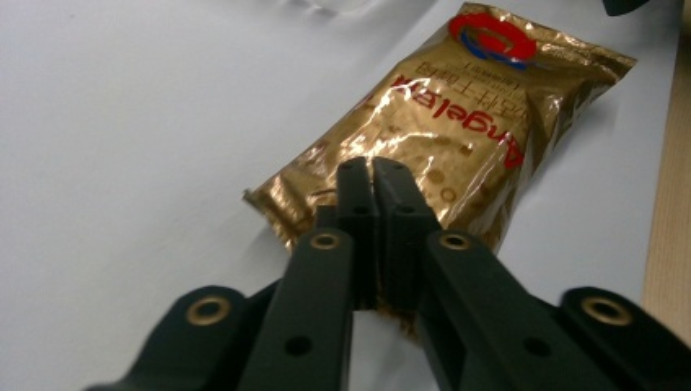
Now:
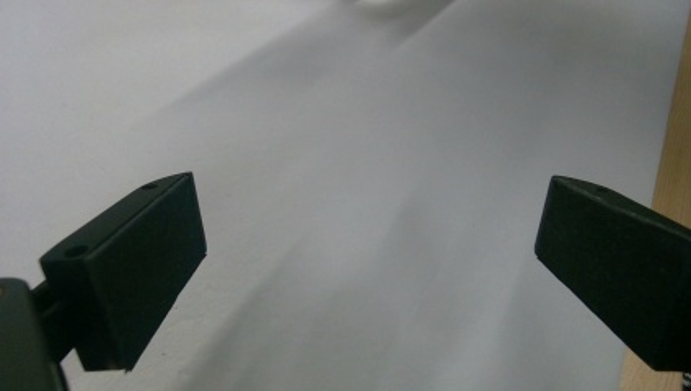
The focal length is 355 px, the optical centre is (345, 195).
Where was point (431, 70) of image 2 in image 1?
hidden
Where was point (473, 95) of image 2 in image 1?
hidden
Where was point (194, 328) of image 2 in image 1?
out of view
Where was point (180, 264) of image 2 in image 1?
on the gripper
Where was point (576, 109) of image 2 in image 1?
hidden
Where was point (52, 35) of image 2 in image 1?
[24, 96]
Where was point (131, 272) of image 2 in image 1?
on the gripper
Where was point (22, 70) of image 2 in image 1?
out of view
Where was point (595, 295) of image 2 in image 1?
on the gripper
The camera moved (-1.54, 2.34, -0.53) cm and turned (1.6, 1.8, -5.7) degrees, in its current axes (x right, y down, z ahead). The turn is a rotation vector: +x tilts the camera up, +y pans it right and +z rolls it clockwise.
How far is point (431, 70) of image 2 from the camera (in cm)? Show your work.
In image 1: hidden, so can't triangulate
Depth ≈ 21.9 cm
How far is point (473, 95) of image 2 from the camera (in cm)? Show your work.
In image 1: hidden, so can't triangulate
Depth ≈ 20.9 cm
